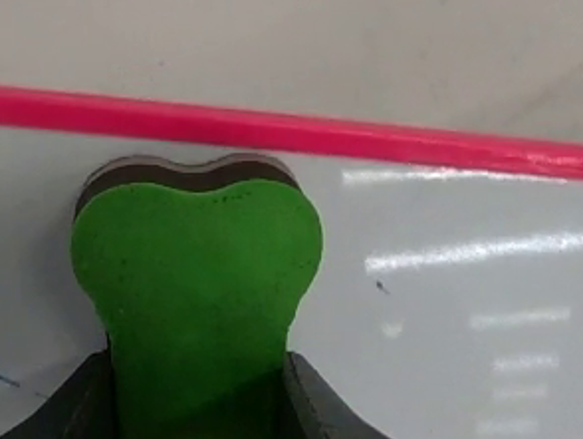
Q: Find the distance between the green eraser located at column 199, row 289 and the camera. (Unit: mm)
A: ~129 millimetres
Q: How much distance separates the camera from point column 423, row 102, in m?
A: ~0.360 metres
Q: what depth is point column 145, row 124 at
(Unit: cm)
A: ~13.7 centimetres
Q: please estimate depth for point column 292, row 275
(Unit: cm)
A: ~13.0 centimetres
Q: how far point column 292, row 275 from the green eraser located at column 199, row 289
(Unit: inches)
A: ~0.6 inches
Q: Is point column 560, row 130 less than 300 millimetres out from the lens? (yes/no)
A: No
